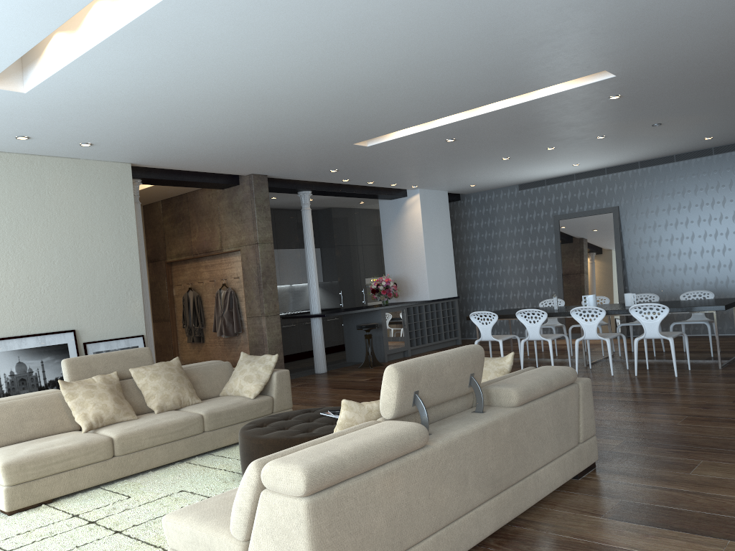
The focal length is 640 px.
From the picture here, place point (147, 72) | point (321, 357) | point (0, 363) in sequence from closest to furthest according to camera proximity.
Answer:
point (147, 72)
point (0, 363)
point (321, 357)

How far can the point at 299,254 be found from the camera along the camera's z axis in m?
13.0

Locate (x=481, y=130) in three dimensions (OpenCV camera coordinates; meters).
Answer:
(1.34, -1.69, 7.45)

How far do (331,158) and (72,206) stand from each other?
316 cm

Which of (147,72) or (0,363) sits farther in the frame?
(0,363)

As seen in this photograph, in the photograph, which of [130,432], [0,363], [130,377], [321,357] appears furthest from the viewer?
[321,357]

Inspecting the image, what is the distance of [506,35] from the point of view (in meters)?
4.51

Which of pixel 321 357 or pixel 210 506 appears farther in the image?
pixel 321 357

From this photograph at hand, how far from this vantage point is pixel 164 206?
10.3 m

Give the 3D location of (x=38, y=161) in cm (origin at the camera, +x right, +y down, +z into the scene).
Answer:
(-344, -119, 666)

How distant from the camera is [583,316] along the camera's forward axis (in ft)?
27.2

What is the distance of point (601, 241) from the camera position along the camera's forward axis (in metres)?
11.3

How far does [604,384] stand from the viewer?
6.94 metres

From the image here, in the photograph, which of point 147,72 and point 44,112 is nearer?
point 147,72

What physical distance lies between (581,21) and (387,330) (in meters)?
7.02

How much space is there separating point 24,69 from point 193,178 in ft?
12.0

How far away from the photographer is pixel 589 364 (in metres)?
8.10

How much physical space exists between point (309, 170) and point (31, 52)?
456cm

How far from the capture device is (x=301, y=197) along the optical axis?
33.3 feet

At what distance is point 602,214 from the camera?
1129cm

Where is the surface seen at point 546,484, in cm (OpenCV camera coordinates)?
(101, 118, 358)

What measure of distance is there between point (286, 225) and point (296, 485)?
35.1 ft

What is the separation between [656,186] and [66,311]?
361 inches
